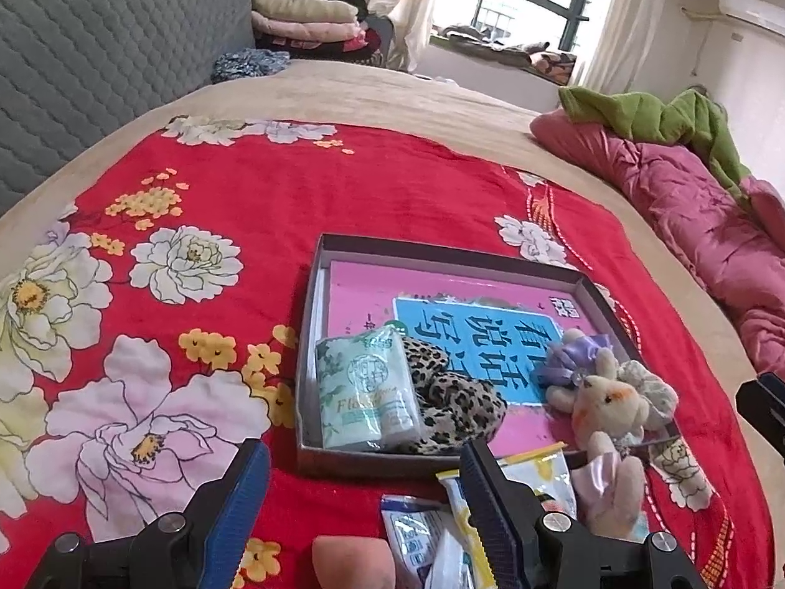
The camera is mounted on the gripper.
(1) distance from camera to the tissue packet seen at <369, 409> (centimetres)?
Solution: The distance from the camera to the tissue packet seen at <369, 409> is 21.1 centimetres.
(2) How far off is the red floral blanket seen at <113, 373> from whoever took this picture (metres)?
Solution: The z-distance from the camera to the red floral blanket seen at <113, 373> is 0.230 metres.
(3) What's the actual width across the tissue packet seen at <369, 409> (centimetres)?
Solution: Measured across, the tissue packet seen at <369, 409> comes to 5.4 centimetres.
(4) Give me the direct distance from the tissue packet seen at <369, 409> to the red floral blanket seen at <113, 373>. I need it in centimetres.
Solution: The vector from the tissue packet seen at <369, 409> to the red floral blanket seen at <113, 373> has a length of 18.4 centimetres.
